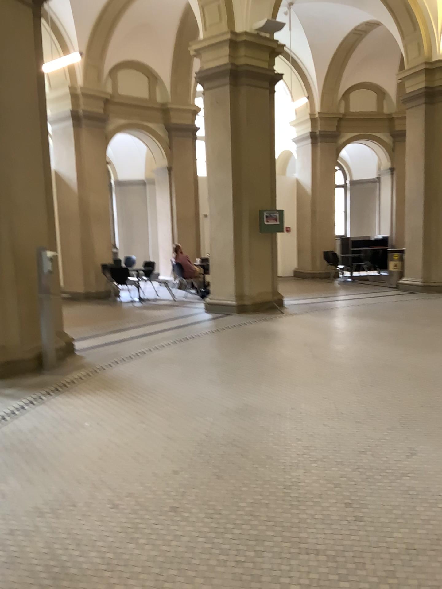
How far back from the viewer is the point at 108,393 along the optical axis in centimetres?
438

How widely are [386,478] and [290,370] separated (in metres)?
2.15

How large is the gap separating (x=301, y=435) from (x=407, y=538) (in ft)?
3.93

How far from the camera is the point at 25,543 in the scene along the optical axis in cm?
231

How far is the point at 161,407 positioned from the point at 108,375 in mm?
1093

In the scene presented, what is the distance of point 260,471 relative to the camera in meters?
2.91

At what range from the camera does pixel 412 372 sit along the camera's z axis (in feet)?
15.4

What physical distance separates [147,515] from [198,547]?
381mm

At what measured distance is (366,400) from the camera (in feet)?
13.3

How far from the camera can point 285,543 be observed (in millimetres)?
2244

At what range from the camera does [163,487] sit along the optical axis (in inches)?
109

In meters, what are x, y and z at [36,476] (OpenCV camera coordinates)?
(-1.11, 1.10, 2.95)

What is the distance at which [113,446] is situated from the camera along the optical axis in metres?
3.32

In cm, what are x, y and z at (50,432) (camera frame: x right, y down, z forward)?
(-125, 102, 359)

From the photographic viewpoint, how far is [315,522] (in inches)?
94.1

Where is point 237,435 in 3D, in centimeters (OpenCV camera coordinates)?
(11, 100, 344)
